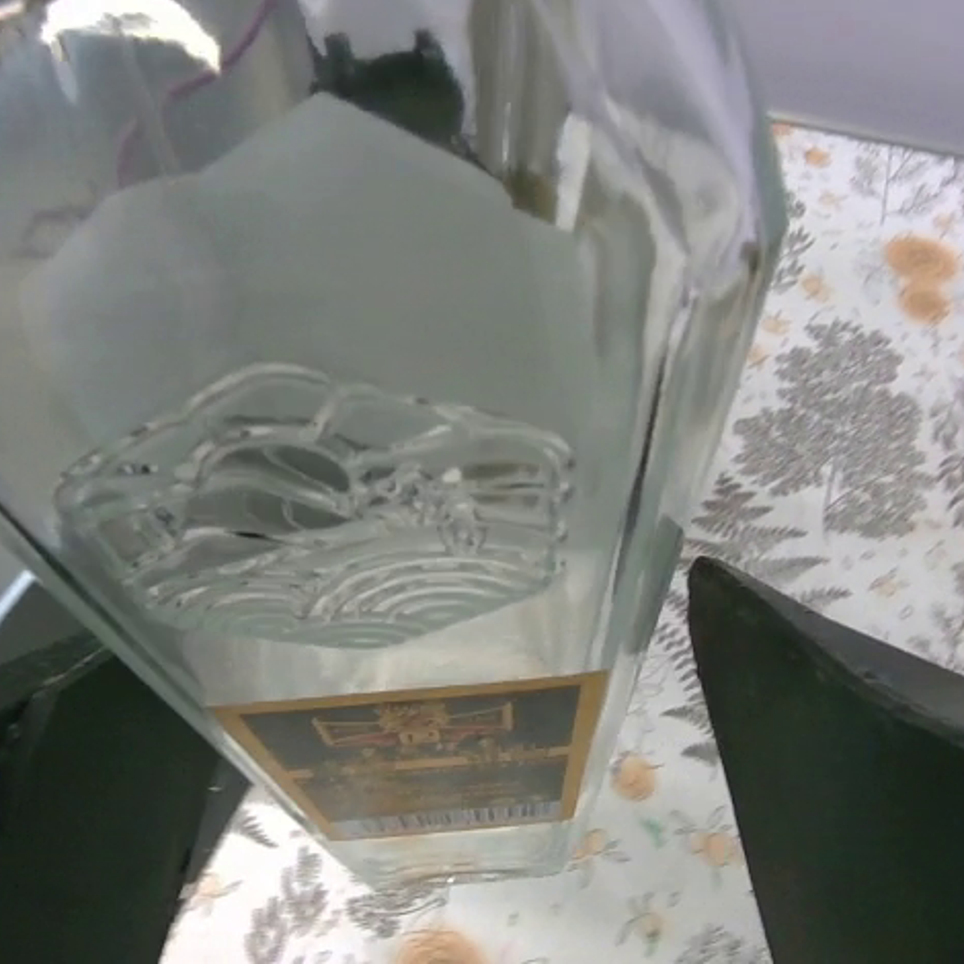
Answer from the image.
the bottle at (312, 312) left-right offset = left 1 cm
fingertips → the brown label at (349, 764) = 4 cm
